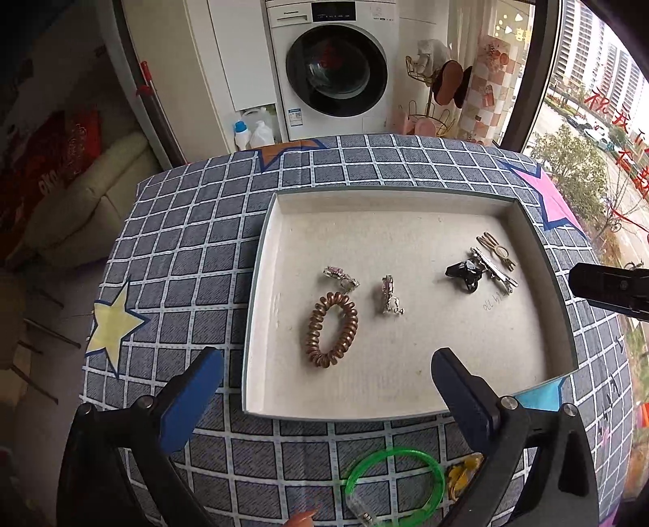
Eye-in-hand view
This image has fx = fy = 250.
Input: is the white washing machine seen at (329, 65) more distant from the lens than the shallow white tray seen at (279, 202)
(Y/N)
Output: Y.
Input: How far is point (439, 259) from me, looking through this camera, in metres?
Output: Around 0.23 metres.
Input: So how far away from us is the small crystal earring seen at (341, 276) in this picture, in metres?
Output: Around 0.21 metres.
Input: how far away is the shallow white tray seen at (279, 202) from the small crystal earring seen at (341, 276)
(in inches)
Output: Around 4 inches.
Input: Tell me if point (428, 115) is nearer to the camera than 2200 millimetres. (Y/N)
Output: Y.
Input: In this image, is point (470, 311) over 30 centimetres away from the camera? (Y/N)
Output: N.
